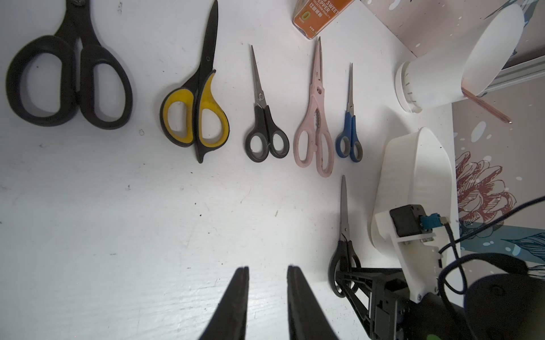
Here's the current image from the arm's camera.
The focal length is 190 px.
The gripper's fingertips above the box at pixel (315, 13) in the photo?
No.

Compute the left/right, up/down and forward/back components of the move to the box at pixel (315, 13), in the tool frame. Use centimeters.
right: 6.4, up: 14.5 and forward: 26.2

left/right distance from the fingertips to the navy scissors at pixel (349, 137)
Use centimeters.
right: 13.6

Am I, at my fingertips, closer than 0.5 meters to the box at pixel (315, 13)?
Yes.

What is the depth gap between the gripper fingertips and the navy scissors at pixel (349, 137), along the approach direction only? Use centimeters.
24.7

